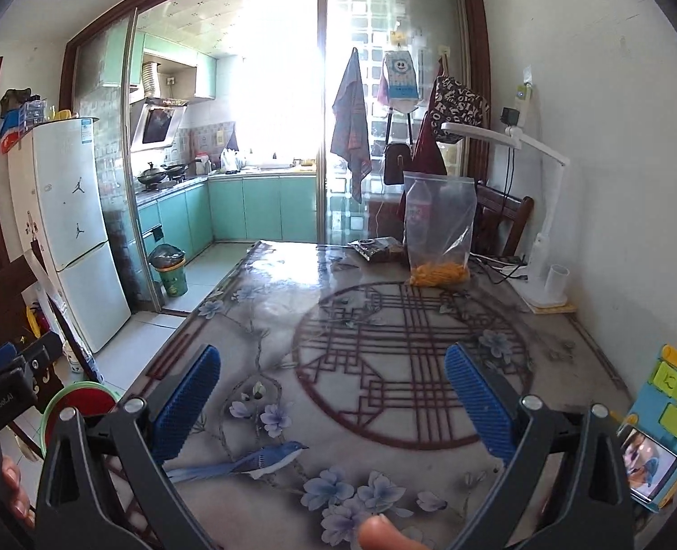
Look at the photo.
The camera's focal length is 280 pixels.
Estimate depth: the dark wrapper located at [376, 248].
76 cm, roughly.
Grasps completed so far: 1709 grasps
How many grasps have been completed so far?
So far, 1709 grasps have been completed.
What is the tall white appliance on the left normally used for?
Keeping food cold
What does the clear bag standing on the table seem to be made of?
The bag seems to be made of transparent plastic.
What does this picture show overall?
It shows a home interior seen from behind a gripper, with a decorated table in front and a kitchen with green cabinets beyond a glass partition.
